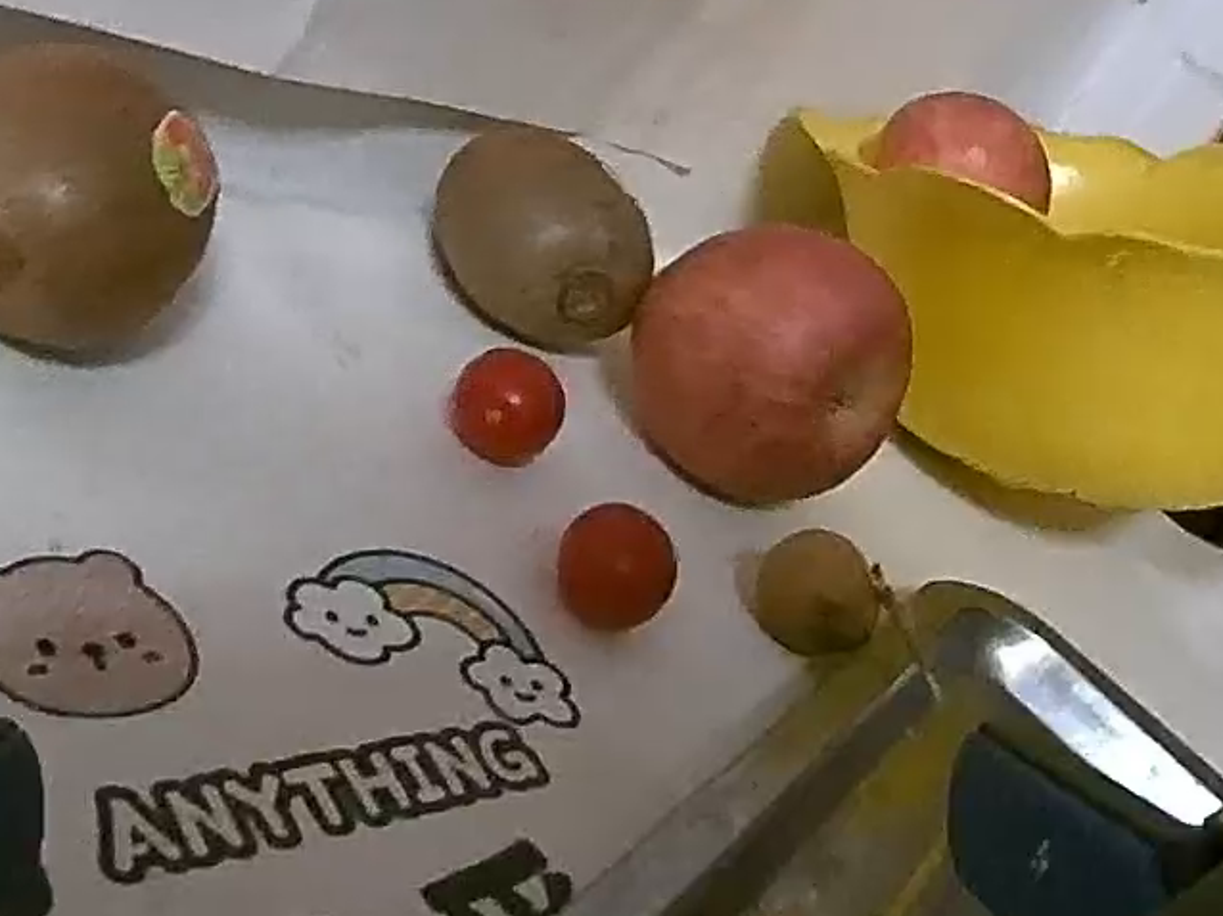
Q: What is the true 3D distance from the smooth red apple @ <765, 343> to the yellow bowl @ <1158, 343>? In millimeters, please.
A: Approx. 127 mm.
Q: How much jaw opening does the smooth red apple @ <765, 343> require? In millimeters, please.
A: Approx. 70 mm.
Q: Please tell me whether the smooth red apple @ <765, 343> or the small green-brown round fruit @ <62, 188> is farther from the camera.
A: The smooth red apple.
